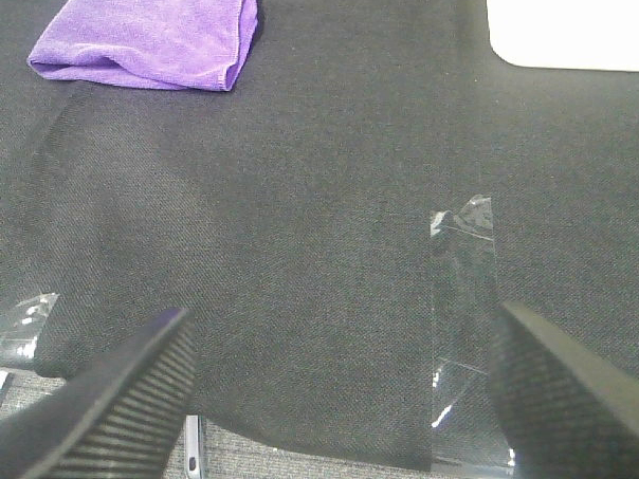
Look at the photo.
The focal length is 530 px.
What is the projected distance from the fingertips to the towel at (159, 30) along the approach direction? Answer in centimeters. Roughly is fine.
41 cm
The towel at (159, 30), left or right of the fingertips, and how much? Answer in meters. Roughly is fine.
left by 0.15 m
